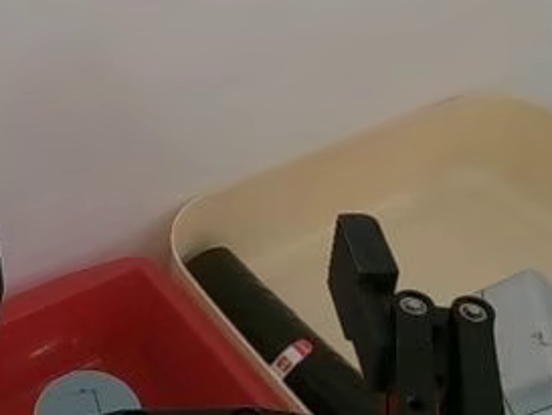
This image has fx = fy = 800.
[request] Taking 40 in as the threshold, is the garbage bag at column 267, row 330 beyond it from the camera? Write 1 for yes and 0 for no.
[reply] 0
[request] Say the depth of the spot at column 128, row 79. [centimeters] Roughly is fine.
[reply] 41 cm.
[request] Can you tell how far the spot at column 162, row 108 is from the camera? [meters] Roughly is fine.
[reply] 0.44 m.
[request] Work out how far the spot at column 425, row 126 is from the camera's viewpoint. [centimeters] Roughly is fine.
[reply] 64 cm.
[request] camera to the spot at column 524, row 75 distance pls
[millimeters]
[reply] 700 mm.
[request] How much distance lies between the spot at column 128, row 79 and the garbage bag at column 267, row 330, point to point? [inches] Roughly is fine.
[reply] 7 in.
